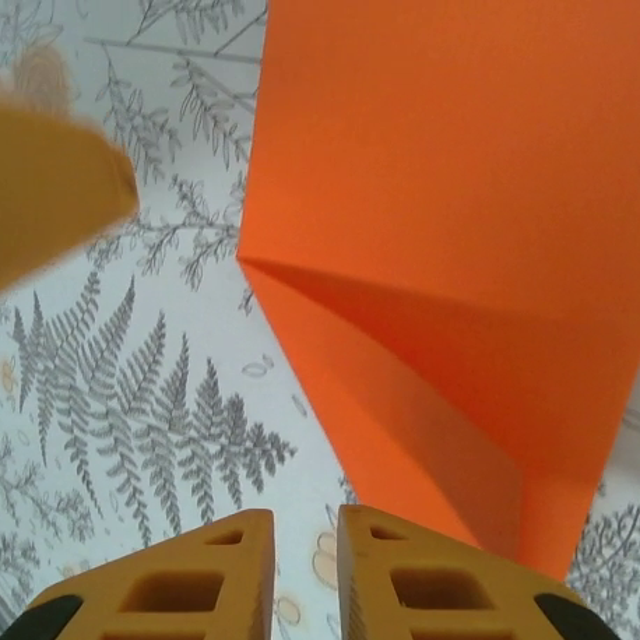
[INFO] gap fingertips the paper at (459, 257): 2.6 inches.
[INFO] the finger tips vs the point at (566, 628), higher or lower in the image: Higher.
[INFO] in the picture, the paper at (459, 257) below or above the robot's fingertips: Above.
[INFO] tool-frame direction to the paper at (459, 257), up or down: Up.
